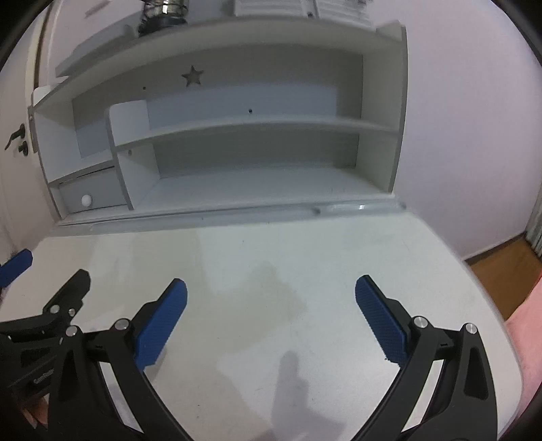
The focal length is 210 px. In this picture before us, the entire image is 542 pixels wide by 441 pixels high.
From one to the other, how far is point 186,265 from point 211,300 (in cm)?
6.1

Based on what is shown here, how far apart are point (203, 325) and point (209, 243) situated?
0.371ft

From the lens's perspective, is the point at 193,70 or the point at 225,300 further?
the point at 193,70

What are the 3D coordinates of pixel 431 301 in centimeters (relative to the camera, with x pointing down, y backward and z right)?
(7.8, -15.6, 16.1)

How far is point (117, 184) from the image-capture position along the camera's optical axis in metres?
0.301

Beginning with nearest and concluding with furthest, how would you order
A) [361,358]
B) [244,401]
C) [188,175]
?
[244,401] < [361,358] < [188,175]

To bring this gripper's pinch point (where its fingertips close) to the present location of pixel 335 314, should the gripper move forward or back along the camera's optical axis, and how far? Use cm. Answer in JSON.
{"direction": "forward", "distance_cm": 3.4}

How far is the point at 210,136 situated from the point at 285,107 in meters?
0.168

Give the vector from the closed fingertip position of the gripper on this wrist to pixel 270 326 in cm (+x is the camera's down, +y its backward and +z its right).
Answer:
(4.6, -2.7, -0.4)

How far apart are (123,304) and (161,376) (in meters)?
0.095

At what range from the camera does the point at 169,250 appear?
23.7 cm

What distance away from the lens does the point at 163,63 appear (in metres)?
0.286

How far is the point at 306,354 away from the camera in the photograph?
0.439 ft

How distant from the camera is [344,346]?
0.446 ft

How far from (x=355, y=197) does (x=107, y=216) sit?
1.508 ft

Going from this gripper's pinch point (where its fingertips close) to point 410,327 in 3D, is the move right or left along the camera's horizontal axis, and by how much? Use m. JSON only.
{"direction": "right", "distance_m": 0.053}

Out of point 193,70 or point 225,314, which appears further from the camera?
point 193,70

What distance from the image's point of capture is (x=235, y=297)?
18.3cm

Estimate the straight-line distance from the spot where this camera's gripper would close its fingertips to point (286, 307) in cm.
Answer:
5.7

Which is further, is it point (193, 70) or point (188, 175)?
point (188, 175)

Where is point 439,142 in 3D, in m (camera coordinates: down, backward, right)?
(-0.244, -0.433, 0.488)

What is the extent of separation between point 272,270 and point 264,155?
0.297m

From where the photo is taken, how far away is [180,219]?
302 mm

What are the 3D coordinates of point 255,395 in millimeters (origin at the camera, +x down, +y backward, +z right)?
(116, -107, -12)

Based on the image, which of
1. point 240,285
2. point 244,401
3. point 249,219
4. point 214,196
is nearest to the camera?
point 244,401

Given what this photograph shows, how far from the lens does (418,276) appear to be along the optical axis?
0.610 ft

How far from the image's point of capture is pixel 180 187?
385mm
